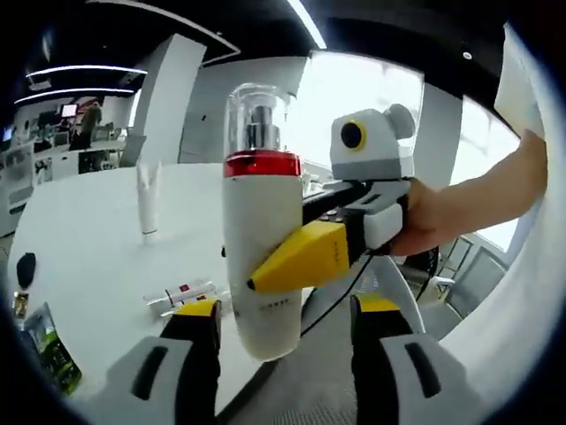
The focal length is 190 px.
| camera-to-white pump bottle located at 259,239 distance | 0.08 meters |
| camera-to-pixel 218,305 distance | 0.10 meters |
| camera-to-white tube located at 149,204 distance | 0.31 meters |
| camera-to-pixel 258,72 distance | 2.43 meters |
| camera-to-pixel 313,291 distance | 0.37 meters |
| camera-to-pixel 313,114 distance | 2.33 meters |
